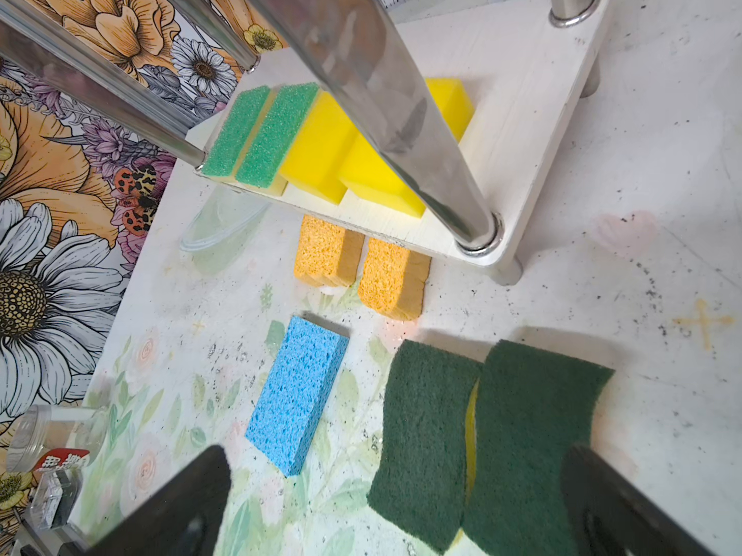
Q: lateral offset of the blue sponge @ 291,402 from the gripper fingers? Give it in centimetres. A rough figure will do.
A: Left 10 centimetres
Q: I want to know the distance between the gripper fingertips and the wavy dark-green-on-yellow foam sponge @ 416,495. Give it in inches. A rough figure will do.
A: 6 inches
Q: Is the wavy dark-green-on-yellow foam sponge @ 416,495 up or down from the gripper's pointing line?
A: Down
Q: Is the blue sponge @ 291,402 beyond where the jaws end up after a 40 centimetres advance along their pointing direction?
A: No
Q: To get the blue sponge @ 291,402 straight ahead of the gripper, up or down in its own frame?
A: Down
